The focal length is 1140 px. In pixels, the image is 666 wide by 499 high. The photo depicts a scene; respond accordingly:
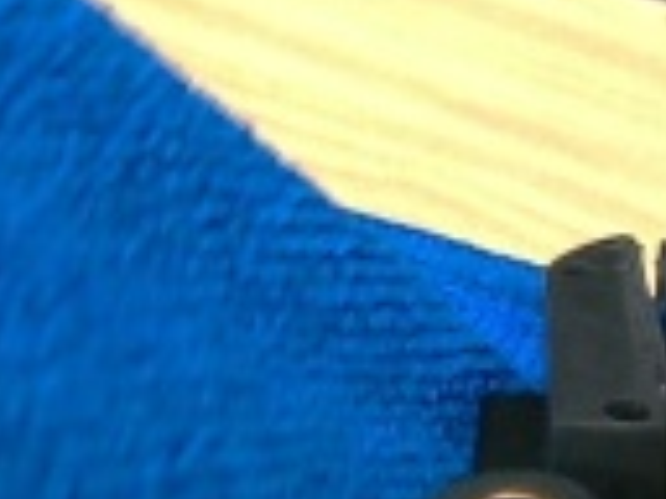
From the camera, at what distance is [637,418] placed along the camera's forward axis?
77 millimetres

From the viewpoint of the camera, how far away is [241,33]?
372 mm

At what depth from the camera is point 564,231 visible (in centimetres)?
29.0

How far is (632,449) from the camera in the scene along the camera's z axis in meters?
0.075

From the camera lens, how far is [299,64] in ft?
1.171

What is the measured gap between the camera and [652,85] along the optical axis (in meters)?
0.330

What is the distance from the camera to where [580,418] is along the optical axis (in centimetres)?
7.7

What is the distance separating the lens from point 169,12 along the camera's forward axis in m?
0.385

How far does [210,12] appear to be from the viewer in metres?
0.382
